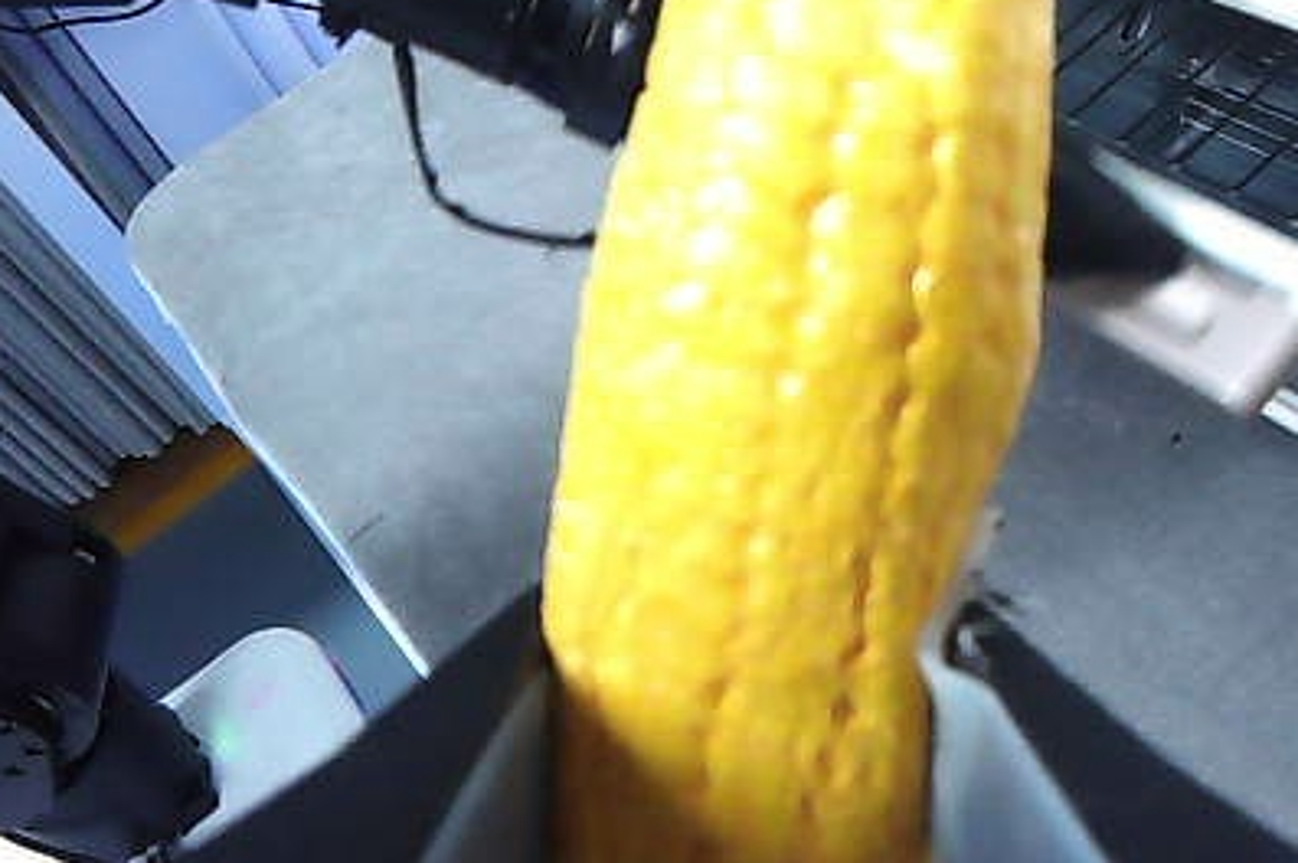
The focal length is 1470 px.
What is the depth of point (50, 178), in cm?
127.8
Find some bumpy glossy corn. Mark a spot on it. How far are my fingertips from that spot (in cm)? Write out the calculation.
Where the fingertips would meet: pixel (747, 623), depth ≈ 13.4 cm
Bumpy glossy corn: pixel (805, 380), depth ≈ 10.6 cm
Ahead = object depth − fingertip depth = 10.6 − 13.4 = -2.8 cm
Right of the fingertips ≈ 0.4 cm
Down from the fingertips ≈ -2.3 cm
Distance = √(ahead² + right² + down²) = √((-2.8)² + 0.4² + (-2.3)²) = 3.6 cm
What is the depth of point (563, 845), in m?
0.115
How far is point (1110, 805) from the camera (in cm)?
9.1
